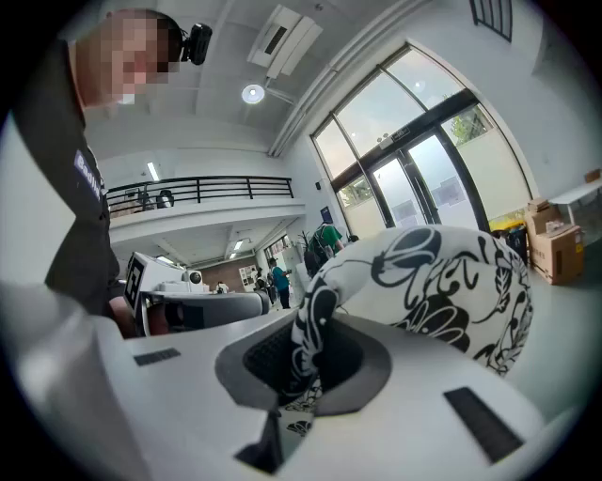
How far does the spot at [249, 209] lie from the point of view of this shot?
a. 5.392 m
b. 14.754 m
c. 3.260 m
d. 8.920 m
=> c. 3.260 m
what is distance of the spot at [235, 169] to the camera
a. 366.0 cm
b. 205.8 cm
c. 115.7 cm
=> a. 366.0 cm
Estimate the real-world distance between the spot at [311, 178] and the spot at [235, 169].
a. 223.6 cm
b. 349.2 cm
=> a. 223.6 cm
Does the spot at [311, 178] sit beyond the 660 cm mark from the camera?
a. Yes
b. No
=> b. No
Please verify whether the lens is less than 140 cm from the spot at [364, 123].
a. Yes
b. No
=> b. No
